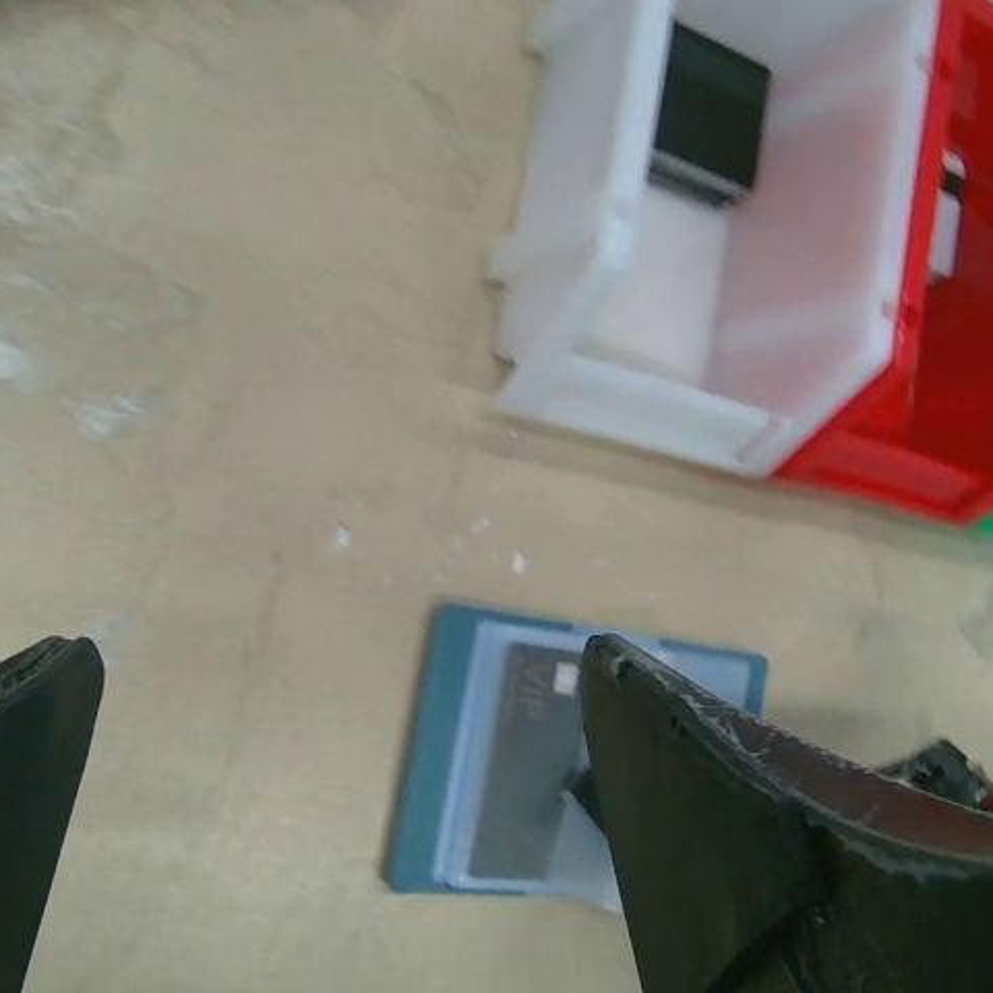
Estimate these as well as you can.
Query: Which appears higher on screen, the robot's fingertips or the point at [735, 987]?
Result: In the 2D image, the robot's fingertips appear higher than the point at [735, 987].
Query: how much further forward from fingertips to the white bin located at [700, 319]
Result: Roughly 22.1 cm ahead of the tips.
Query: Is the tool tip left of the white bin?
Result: yep
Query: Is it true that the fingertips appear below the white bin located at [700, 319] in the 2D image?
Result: Yep.
